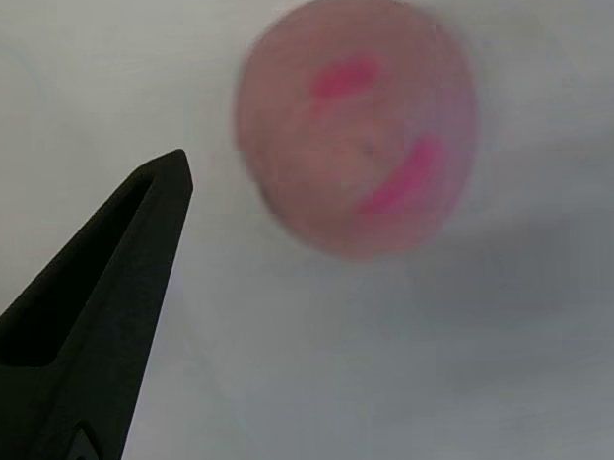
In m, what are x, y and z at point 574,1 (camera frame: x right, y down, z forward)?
(0.092, -0.079, 0.212)

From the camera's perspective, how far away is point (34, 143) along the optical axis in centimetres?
22.0

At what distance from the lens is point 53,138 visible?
0.219 metres

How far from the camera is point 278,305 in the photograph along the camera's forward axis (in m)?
0.232

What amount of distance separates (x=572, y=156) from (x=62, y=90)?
180mm

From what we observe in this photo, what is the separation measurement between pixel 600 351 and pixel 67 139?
21.6 centimetres

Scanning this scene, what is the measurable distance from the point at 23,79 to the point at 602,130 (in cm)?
20.5

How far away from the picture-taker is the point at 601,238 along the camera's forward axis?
0.764ft

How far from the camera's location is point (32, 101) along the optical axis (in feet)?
0.709

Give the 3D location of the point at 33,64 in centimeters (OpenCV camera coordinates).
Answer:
(-9.3, -5.6, 21.3)

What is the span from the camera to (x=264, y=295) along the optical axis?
0.231 meters

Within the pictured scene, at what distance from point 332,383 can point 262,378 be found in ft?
0.086

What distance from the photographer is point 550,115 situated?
0.220 meters

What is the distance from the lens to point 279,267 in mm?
229

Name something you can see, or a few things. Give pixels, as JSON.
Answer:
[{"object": "peach", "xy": [355, 123]}]
